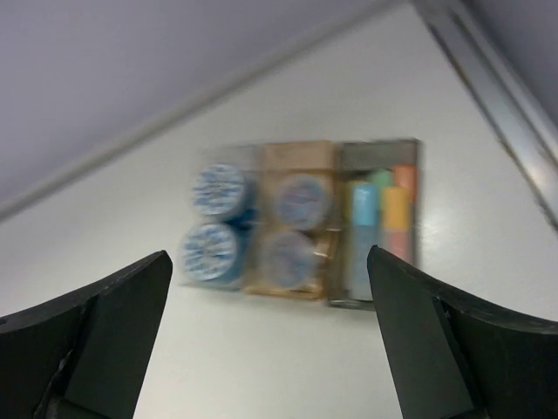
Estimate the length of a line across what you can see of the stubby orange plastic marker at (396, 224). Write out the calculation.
Actual size ≈ 2.5 cm
Opposite edges: (383, 224), (410, 224)
Size in pixels = 410 - 383 = 27 px
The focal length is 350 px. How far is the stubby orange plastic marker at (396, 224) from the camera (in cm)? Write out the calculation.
Distance = focal length * actual size / size in pixels = 350 * 2.5 / 27 = 32.4 cm
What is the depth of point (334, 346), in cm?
35.5
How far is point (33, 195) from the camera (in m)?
0.592
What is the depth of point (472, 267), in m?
0.329
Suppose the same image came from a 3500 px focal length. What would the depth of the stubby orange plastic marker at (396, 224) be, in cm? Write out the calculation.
Distance = focal length * actual size / size in pixels = 3500 * 2.5 / 27 = 324.1 cm
